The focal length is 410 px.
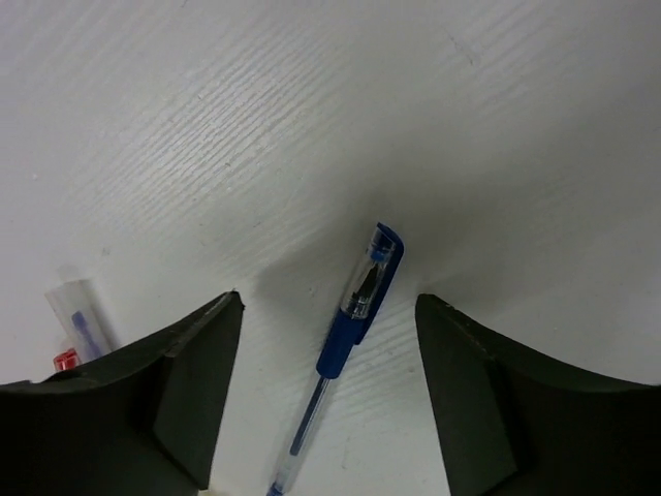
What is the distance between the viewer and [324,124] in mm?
132

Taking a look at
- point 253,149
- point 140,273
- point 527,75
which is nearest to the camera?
point 527,75

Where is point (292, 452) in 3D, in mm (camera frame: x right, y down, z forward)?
(-16, 94, 184)

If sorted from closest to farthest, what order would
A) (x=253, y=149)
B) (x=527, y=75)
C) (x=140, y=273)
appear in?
1. (x=527, y=75)
2. (x=253, y=149)
3. (x=140, y=273)

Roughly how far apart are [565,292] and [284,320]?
102 millimetres

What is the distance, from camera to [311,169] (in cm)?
13.8

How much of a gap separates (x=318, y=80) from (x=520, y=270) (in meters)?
0.092

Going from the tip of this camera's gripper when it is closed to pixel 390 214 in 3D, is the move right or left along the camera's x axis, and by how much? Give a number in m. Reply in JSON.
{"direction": "right", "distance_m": 0.022}

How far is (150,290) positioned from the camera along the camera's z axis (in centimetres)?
16.7

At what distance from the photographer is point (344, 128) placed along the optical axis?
13.2cm

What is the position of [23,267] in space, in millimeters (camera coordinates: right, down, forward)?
(-131, 9, 174)

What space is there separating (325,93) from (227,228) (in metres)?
0.060

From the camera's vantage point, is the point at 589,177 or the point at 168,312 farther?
the point at 168,312

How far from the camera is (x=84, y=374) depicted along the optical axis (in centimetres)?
7.5

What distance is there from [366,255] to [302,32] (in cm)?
7.5

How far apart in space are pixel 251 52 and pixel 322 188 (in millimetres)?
49

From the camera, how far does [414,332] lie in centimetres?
15.3

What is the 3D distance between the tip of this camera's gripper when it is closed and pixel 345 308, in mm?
7

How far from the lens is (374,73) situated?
0.124m

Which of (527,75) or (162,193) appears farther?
(162,193)

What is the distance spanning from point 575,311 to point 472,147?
69 millimetres

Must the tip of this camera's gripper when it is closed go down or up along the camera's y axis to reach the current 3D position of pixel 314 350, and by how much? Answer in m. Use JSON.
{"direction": "down", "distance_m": 0.021}

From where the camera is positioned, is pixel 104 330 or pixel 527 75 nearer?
pixel 527 75

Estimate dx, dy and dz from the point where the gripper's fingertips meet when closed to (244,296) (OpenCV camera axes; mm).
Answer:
(-32, -1, 11)

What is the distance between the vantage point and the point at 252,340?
0.548ft

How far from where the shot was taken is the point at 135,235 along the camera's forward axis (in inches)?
6.25

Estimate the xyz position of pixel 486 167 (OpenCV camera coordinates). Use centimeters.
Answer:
(5.1, -2.5, 12.8)
